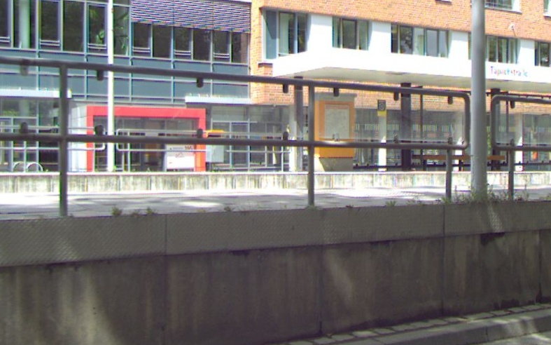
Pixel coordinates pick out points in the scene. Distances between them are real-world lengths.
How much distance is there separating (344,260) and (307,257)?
33 cm

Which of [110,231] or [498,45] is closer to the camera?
[110,231]

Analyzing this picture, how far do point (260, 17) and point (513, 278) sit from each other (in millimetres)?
18716

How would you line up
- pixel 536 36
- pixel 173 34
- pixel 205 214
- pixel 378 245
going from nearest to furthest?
1. pixel 205 214
2. pixel 378 245
3. pixel 173 34
4. pixel 536 36

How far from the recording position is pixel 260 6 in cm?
2359

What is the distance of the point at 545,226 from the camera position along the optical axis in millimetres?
6296

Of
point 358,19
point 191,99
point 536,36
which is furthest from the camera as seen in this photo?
point 536,36

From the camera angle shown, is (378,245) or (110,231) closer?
(110,231)

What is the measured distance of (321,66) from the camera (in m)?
16.0

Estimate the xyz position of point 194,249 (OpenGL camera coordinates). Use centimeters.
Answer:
(-53, -48, -452)

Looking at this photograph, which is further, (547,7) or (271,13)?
(547,7)

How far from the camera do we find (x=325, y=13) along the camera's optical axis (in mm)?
24737

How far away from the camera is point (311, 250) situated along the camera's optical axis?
492 cm

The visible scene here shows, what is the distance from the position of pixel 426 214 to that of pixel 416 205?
144mm

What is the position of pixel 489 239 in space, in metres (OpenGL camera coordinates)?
(1.82, -0.54, -5.90)

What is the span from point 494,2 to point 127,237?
29883 millimetres

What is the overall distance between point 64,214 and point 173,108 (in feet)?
55.4

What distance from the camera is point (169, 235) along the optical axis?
4.36 m

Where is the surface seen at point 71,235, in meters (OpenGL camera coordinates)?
(-1.19, -0.35, -4.05)

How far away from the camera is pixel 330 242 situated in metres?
5.01

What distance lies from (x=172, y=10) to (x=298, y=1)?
14.9 ft

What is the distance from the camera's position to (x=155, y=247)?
435 centimetres

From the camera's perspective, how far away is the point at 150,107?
67.8 ft
